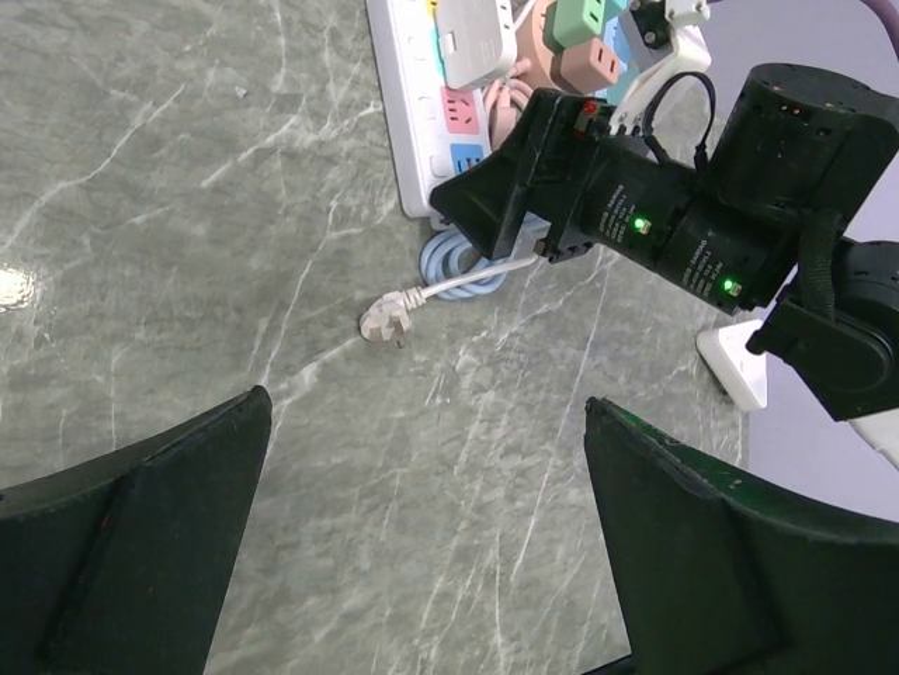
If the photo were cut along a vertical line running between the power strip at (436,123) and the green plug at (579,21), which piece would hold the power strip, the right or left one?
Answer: left
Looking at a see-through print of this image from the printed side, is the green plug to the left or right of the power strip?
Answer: right
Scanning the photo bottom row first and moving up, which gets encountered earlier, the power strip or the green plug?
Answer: the power strip
